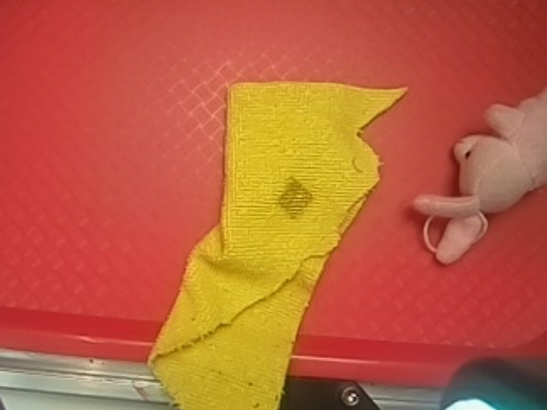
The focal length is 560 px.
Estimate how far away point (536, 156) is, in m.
0.262
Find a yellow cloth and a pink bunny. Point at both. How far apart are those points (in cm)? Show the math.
Yellow cloth: pixel (277, 248), depth ≈ 27.4 cm
Pink bunny: pixel (507, 169), depth ≈ 26.2 cm
Difference in the image plane ≈ 11.6 cm
Depth difference = 27.4 − 26.2 = 1.2 cm
Distance = √(difference in the image plane² + depth difference²) = √(11.6² + 1.2²) = 11.7 cm
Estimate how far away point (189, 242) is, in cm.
28.8
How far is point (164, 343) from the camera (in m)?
0.270
